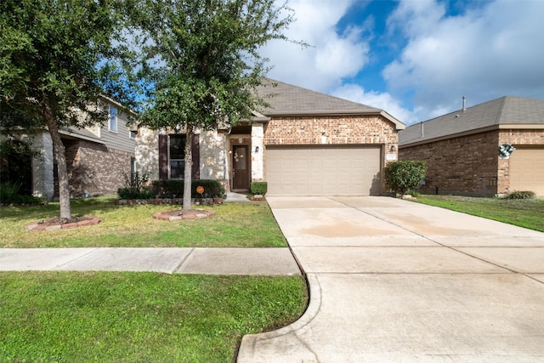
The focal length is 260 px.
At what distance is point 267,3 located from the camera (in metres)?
6.79

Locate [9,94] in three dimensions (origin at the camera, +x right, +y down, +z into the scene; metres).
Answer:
(-5.09, -1.68, 5.05)

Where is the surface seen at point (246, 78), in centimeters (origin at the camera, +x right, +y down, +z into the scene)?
(-69, -282, 713)

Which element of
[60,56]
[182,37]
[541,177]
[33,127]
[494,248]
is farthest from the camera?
[541,177]

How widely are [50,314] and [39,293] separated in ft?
1.90

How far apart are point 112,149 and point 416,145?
1901cm

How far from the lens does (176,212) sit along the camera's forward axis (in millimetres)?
7535

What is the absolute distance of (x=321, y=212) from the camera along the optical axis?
310 inches

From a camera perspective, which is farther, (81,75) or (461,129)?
(461,129)

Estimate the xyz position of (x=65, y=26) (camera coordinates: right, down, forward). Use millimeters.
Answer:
(-3938, -2955, 4969)

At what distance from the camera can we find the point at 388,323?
2.22 metres

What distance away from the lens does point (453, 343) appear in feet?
6.45

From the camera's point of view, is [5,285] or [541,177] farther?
[541,177]

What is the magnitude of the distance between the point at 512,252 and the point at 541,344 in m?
2.69

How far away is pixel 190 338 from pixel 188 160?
20.4ft

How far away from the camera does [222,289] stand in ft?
9.11

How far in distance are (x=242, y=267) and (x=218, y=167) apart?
8.55 m

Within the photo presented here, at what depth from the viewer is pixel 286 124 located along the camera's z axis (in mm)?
12445

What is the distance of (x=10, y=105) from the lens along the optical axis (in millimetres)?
6184

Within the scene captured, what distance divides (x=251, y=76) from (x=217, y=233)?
441 cm

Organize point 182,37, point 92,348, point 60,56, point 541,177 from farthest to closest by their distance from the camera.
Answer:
point 541,177
point 182,37
point 60,56
point 92,348

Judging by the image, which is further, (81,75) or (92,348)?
(81,75)

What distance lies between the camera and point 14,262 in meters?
3.65
